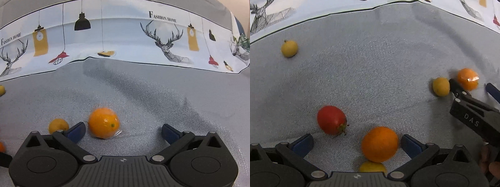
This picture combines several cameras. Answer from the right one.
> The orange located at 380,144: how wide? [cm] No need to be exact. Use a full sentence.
The orange located at 380,144 is roughly 4 centimeters across.
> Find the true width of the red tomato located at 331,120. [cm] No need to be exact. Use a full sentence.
The physical width of the red tomato located at 331,120 comes out to 3 centimeters.
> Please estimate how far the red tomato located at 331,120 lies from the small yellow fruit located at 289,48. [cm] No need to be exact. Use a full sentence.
The small yellow fruit located at 289,48 lies at a distance from the red tomato located at 331,120 of about 12 centimeters.
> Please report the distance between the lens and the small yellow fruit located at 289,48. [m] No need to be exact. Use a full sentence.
The estimated depth of the small yellow fruit located at 289,48 from the camera is 0.16 meters.
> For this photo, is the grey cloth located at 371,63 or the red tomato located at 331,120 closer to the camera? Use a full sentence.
Of the grey cloth located at 371,63 and the red tomato located at 331,120, the shallower in depth is the red tomato.
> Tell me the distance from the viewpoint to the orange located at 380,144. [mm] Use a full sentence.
The camera sees the orange located at 380,144 at a depth of 117 millimeters.
